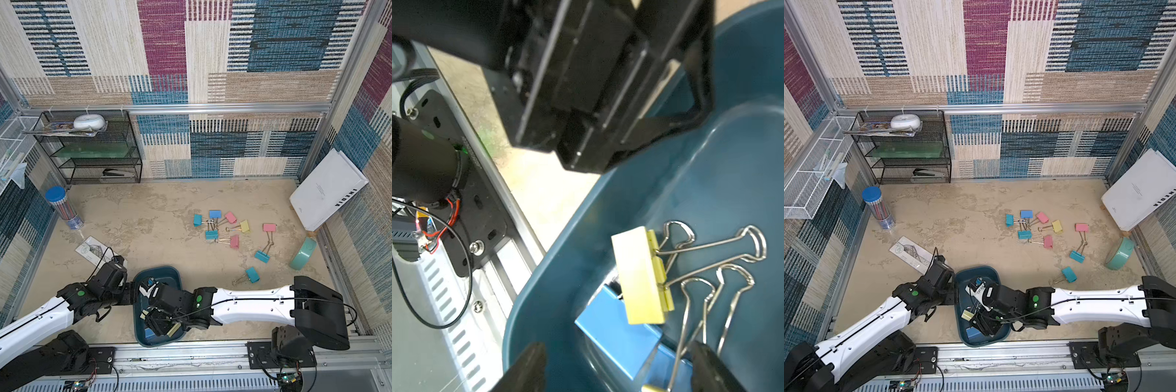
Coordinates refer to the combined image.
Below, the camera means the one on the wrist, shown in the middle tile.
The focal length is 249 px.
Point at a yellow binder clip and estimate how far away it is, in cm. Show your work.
Position in the image: (641, 282)
Endpoints: (619, 281), (766, 253)
Span in pixels = sqrt((766 - 619)^2 + (281 - 253)^2) = 150 px
True span: about 9.6 cm
Distance = focal length * true span / span in pixels = 249 * 9.6 / 150 = 15.9 cm
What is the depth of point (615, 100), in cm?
7.7
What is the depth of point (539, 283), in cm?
14.4
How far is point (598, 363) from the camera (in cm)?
18.9
